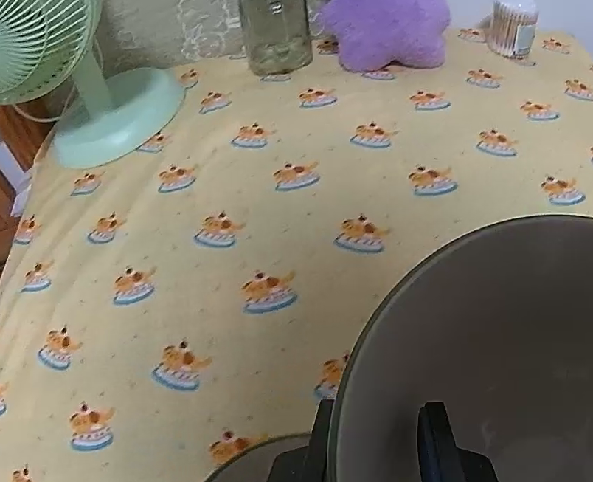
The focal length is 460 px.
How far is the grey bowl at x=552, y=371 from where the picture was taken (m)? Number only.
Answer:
0.122
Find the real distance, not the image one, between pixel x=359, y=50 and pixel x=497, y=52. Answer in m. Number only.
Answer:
0.181
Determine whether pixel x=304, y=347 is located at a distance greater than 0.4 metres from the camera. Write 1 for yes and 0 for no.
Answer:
0
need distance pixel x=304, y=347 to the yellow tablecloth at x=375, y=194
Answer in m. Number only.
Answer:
0.143
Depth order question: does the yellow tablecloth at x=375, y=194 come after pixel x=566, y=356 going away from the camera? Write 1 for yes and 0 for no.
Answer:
1
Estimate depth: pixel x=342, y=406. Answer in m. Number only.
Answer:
0.088
